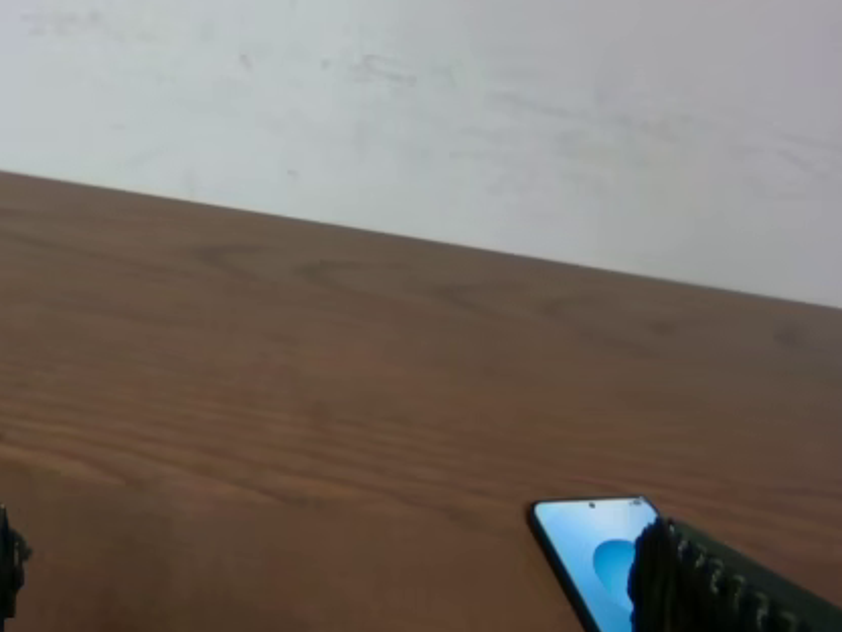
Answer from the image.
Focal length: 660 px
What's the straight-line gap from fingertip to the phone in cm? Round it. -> 28
